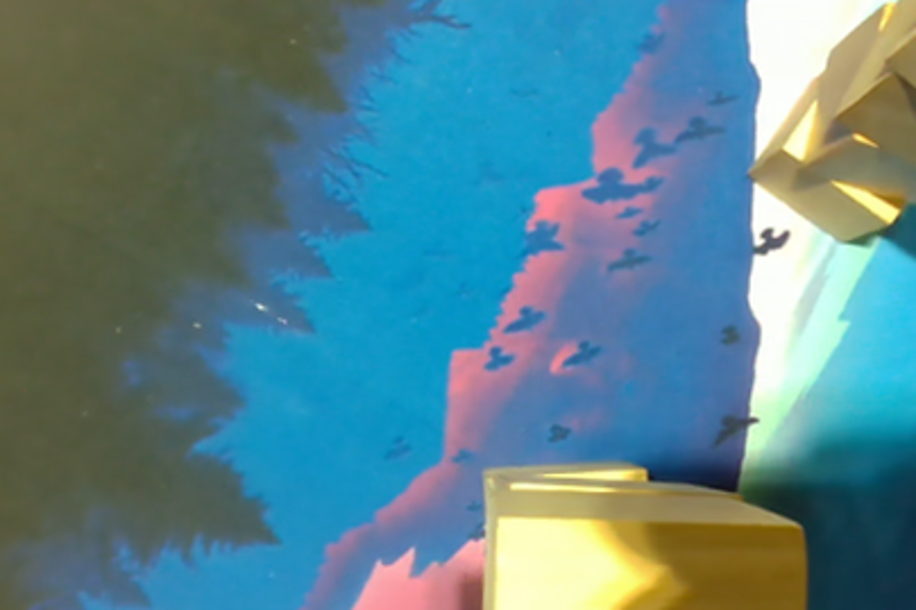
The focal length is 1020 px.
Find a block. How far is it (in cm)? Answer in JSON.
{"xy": [645, 572], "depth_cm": 19.6}
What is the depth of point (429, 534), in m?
0.426
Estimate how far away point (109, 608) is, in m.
0.423
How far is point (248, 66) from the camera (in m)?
0.426
